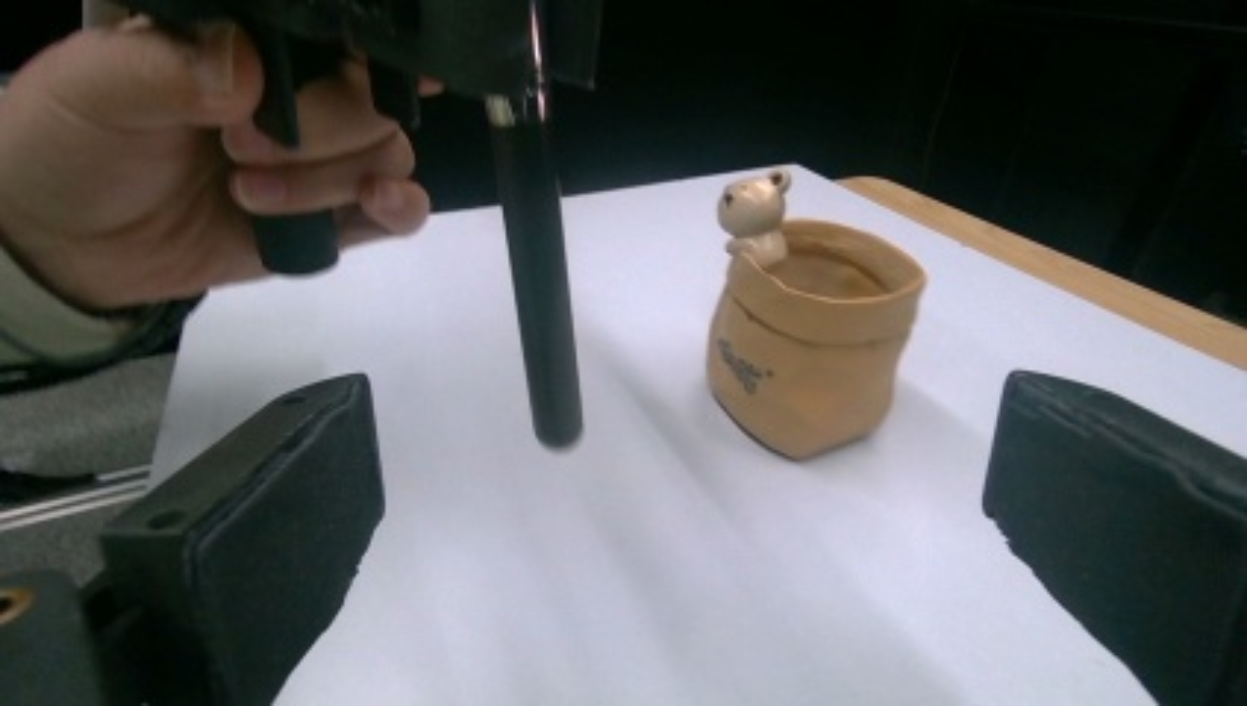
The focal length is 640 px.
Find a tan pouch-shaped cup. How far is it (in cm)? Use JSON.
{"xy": [813, 322], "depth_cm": 23.3}
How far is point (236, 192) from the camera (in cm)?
17.9
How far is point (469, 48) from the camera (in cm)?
10.0
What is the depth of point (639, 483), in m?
0.255
